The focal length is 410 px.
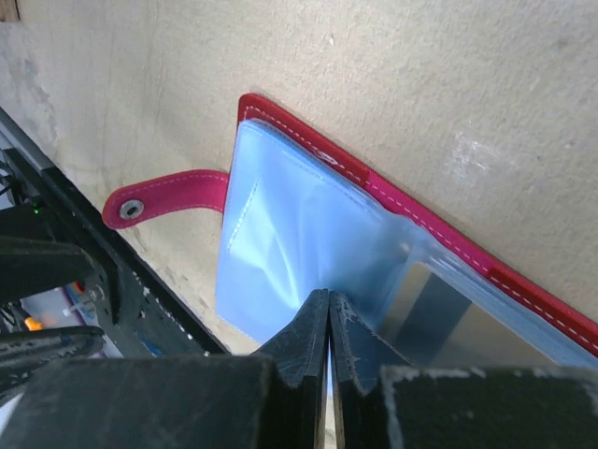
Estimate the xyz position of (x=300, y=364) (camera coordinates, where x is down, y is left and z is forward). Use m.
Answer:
(0.027, 0.000, 0.077)

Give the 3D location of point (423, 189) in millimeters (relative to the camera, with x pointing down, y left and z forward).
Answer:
(-10, -35, 112)

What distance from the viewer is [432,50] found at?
0.319ft

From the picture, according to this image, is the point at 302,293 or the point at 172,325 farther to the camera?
the point at 172,325

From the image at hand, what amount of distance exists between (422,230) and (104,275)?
0.283m

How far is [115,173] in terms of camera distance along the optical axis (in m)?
0.268

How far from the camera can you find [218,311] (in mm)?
192

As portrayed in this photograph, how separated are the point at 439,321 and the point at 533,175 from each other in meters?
0.049

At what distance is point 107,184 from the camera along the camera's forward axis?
28.4 cm

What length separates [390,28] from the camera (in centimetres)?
10.3

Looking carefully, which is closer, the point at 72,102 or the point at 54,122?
the point at 72,102

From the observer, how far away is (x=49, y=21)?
10.10 inches

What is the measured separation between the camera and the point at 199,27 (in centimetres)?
15.8

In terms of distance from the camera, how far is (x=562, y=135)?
83 mm

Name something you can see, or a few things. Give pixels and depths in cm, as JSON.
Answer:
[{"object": "silver card", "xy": [469, 327], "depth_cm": 10.8}]

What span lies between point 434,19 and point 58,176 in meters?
0.365

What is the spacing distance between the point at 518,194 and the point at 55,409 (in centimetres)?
9.7

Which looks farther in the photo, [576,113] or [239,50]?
[239,50]
